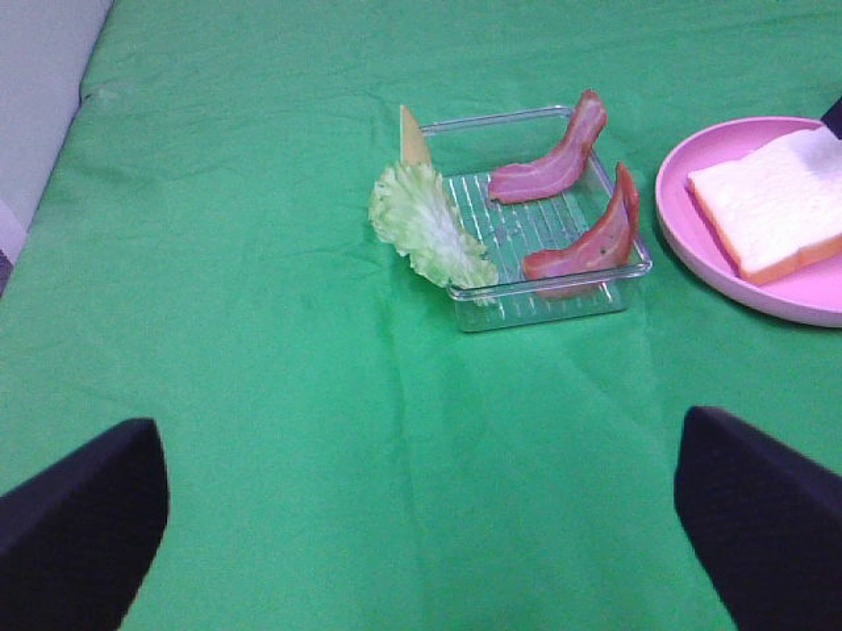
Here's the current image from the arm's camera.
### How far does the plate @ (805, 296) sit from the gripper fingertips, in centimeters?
42 cm.

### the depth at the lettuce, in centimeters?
44 cm.

